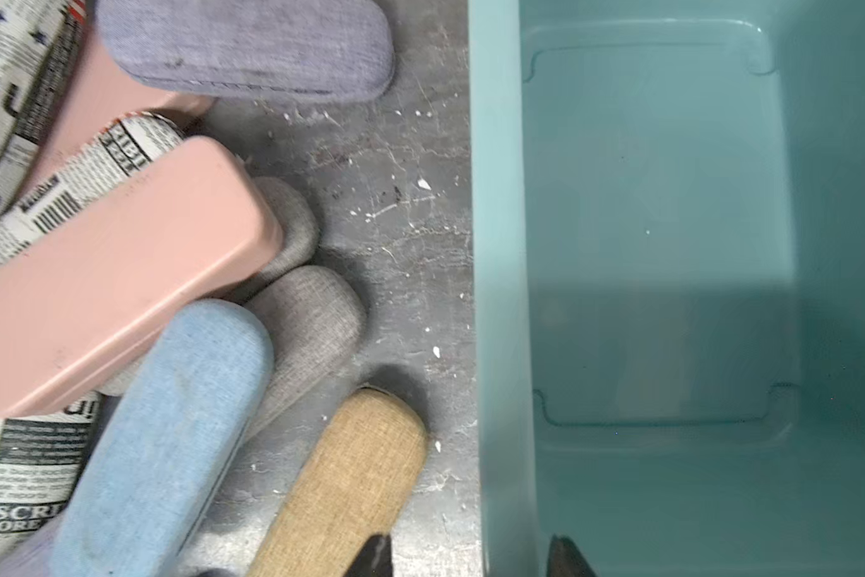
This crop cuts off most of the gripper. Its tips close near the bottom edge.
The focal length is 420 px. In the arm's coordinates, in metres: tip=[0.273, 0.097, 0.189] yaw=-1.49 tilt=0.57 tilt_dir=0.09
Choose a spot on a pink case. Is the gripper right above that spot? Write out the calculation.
Pink case: at (74, 306)
Going straight down, the gripper lands at: (477, 555)
Error right in the picture ≈ -0.203 m
Error up in the picture ≈ 0.066 m
Picture right, in the arm's axes = (cos(yaw), sin(yaw)) = (cos(-1.49), sin(-1.49)) = (0.081, -0.997)
Picture up, in the arm's axes = (-sin(yaw), cos(yaw)) = (0.997, 0.081)
Move = error right × picture right + error up × picture up = -0.203 × (0.081, -0.997) + 0.066 × (0.997, 0.081) = (0.049, 0.208) m
Goal = tip + move = (0.273, 0.097) + (0.049, 0.208) = (0.322, 0.305) m
Distance to move = √(0.049² + 0.208²) = 0.214 m
Lined up (within 0.02 m)? 0.214 ≥ 0.02, so no
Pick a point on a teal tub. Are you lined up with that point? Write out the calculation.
Teal tub: at (790, 130)
Going straight down, the gripper lands at: (477, 555)
Error right in the picture ≈ 0.198 m
Error up in the picture ≈ 0.180 m
Picture right, in the arm's axes = (cos(yaw), sin(yaw)) = (cos(-1.49), sin(-1.49)) = (0.081, -0.997)
Picture up, in the arm's axes = (-sin(yaw), cos(yaw)) = (0.997, 0.081)
Move = error right × picture right + error up × picture up = 0.198 × (0.081, -0.997) + 0.180 × (0.997, 0.081) = (0.195, -0.183) m
Goal = tip + move = (0.273, 0.097) + (0.195, -0.183) = (0.468, -0.086) m
Distance to move = √(0.195² + (-0.183)²) = 0.267 m
Lined up (within 0.02 m)? 0.267 ≥ 0.02, so no
